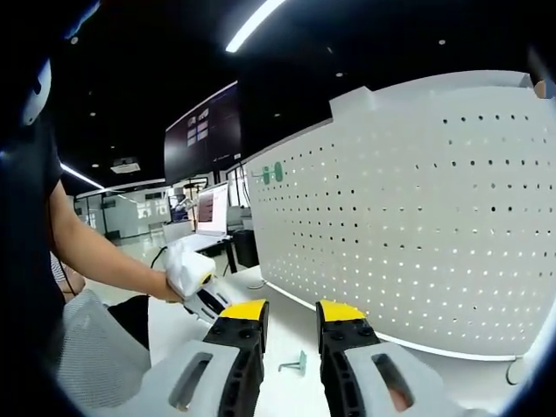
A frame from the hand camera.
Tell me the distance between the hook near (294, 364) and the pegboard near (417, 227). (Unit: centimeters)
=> Between the hook near (294, 364) and the pegboard near (417, 227), the distance is 27.3 centimetres.
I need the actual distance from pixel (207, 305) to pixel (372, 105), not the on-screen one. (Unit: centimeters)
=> The distance from pixel (207, 305) to pixel (372, 105) is 308.1 centimetres.
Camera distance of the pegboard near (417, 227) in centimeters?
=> From the lens, the pegboard near (417, 227) is about 18.4 centimetres away.
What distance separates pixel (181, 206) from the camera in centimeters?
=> The distance from the camera to pixel (181, 206) comes out to 449.4 centimetres.
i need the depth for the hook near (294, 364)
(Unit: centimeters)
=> The distance between the lens and the hook near (294, 364) is 21.5 centimetres.
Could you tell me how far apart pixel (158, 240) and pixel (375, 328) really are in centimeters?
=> From pixel (158, 240) to pixel (375, 328) it is 579.0 centimetres.
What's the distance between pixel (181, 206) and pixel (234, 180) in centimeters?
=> In the real scene, pixel (181, 206) and pixel (234, 180) are separated by 162.2 centimetres, point to point.
